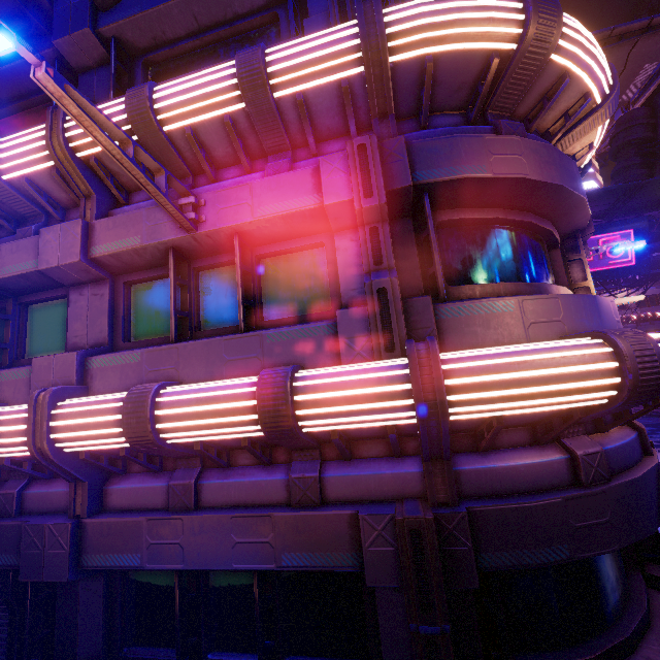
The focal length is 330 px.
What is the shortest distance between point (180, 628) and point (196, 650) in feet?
1.73

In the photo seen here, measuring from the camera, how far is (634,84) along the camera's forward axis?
10.0m

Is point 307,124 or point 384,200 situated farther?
point 307,124

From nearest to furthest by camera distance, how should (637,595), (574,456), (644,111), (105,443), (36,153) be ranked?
(574,456), (105,443), (637,595), (36,153), (644,111)

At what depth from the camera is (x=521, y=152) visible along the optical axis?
183 inches

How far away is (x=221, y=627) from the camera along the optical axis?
4.80 m

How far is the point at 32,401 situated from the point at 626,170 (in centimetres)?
4009

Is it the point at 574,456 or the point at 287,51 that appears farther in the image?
the point at 287,51

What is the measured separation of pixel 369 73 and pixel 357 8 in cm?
83

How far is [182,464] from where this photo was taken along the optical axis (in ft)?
16.3

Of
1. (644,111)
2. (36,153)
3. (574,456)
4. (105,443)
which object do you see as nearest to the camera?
(574,456)

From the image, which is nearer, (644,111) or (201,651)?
(201,651)

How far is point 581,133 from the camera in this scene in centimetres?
596

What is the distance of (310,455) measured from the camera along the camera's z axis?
4562 millimetres

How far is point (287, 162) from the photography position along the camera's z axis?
5.19 metres

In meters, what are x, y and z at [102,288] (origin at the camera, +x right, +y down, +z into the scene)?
(-4.06, -0.75, 5.89)

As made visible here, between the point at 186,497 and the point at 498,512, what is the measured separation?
4063 millimetres

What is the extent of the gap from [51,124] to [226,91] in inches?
122

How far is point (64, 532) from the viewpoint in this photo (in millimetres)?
4664

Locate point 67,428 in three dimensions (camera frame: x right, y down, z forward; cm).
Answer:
(-353, 133, 444)

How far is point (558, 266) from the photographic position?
6320 mm

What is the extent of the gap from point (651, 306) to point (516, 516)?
5824 centimetres

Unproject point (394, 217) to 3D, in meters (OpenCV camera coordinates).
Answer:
(0.94, -1.65, 4.82)
